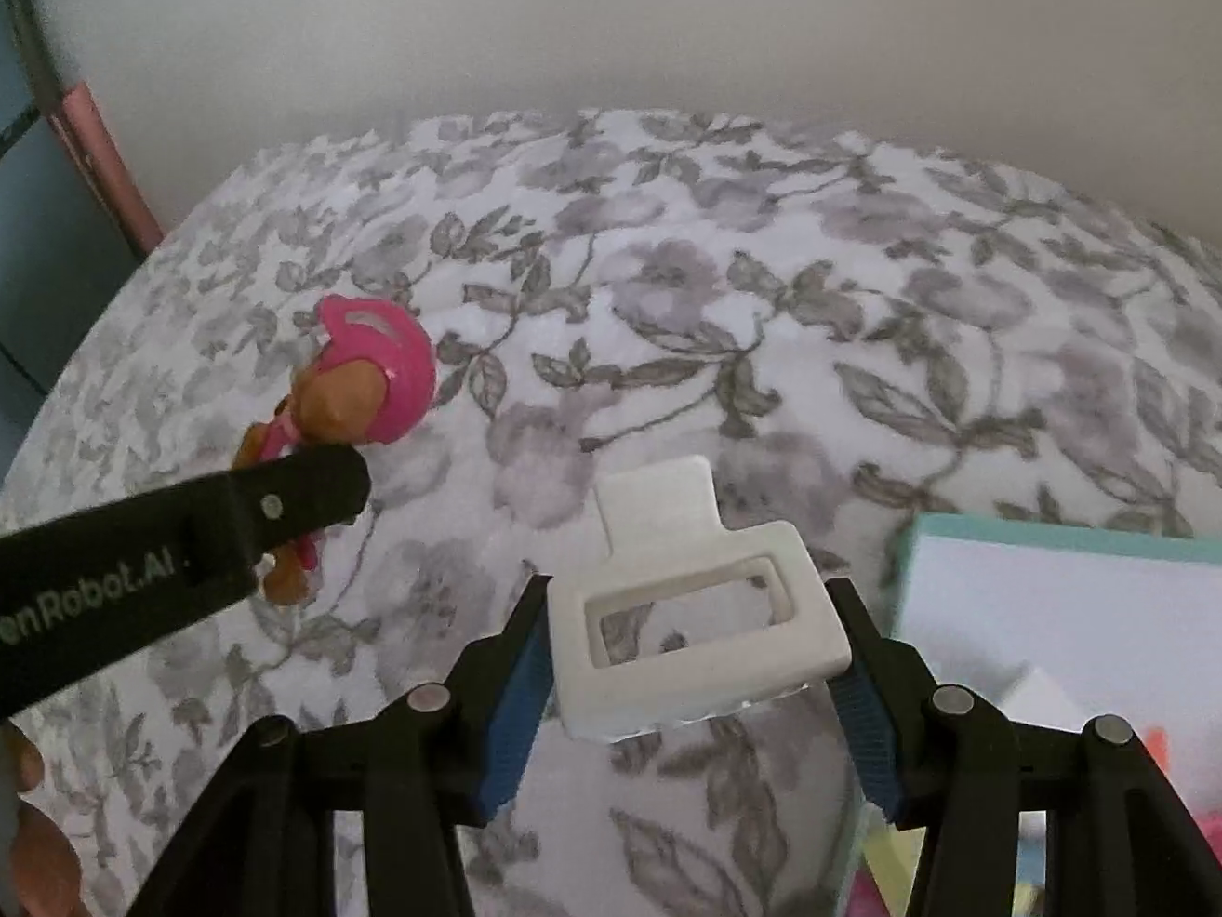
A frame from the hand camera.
**What's the minimum gripper opening that fits around the white plastic bracket at (670, 540)?**
I'd estimate 4.8 cm.

